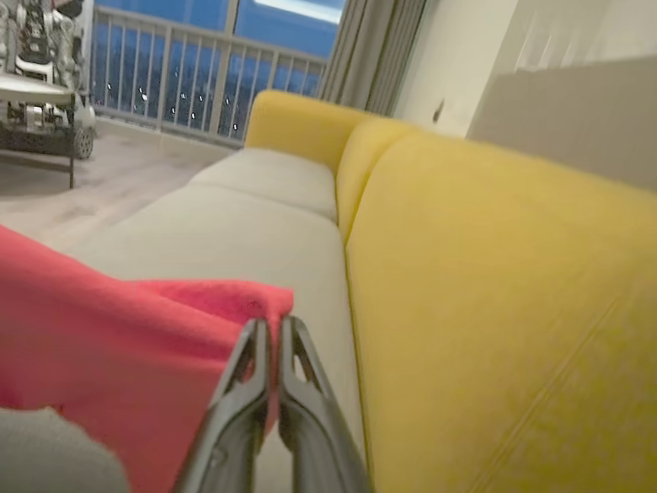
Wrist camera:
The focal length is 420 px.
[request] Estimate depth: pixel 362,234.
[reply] ~1181 mm
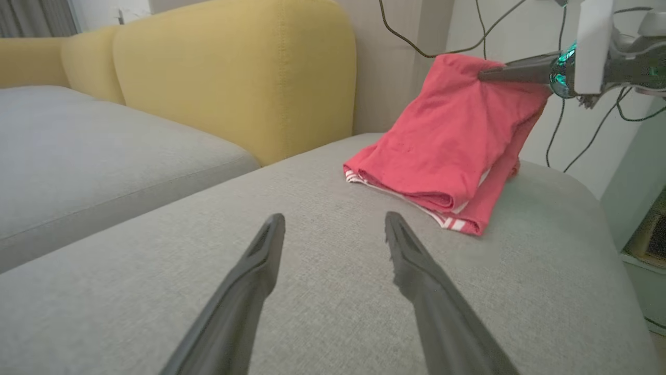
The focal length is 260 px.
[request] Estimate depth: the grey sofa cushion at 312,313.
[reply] ~165 mm
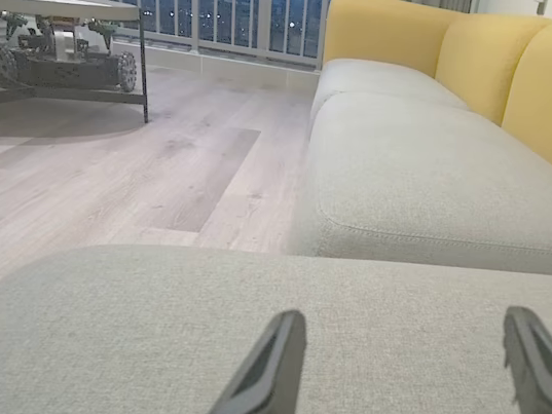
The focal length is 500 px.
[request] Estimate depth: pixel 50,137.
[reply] ~2096 mm
